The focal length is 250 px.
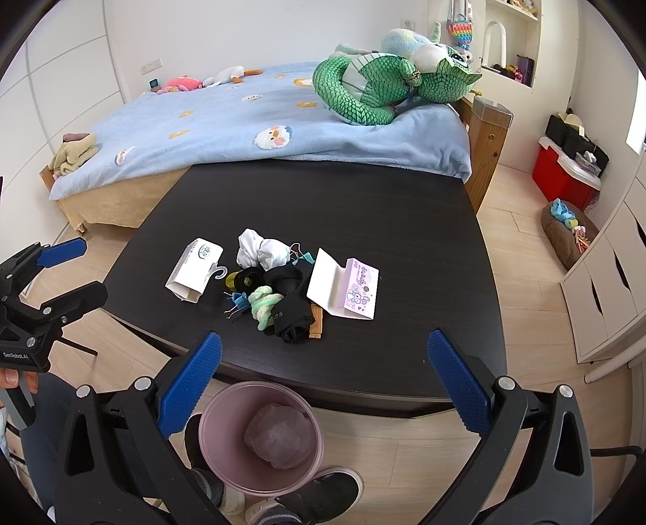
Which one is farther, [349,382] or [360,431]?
[360,431]

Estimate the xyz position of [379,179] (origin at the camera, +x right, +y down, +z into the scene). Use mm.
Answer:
(99, -141, 406)

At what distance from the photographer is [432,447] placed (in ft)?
1.40

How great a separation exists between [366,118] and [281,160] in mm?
197

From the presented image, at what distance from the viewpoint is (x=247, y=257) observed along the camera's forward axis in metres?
0.28

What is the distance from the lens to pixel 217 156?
1.558 feet

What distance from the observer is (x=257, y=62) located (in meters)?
1.15

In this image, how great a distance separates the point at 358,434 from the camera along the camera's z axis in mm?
471

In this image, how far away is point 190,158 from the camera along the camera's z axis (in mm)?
489

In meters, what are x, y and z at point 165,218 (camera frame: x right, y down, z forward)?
(-0.285, -0.079, 0.382)

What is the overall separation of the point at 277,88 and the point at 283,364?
103.4 cm

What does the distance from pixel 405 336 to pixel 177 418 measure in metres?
0.22

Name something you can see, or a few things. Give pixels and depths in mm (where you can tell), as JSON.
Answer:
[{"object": "white paper box", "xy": [195, 267], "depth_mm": 252}, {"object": "white crumpled sock", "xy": [262, 253], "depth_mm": 276}, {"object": "red box", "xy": [565, 173]}, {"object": "green dragon plush", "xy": [383, 87], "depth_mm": 421}, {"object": "open purple-and-white card box", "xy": [346, 288], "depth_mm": 255}, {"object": "black table", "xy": [362, 210], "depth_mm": 357}]

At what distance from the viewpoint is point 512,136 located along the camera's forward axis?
1030 mm

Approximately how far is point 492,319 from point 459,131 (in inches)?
13.99

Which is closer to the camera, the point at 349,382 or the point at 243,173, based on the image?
the point at 349,382

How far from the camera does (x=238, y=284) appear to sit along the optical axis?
0.871 feet

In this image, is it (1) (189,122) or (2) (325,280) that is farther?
(1) (189,122)
